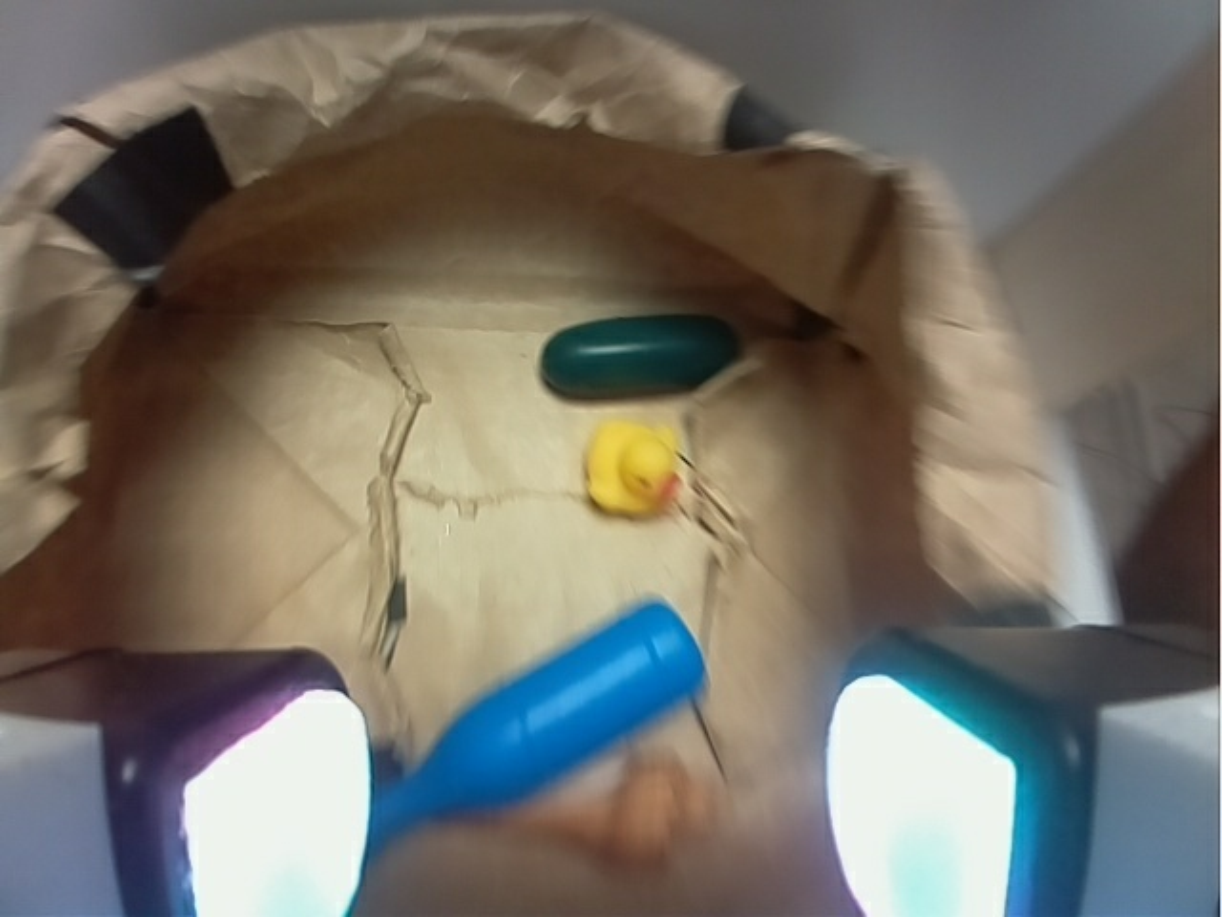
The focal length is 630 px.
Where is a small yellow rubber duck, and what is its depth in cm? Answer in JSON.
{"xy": [631, 459], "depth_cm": 20.9}
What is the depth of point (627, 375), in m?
0.221
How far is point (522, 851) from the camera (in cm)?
19.0
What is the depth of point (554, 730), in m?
0.179
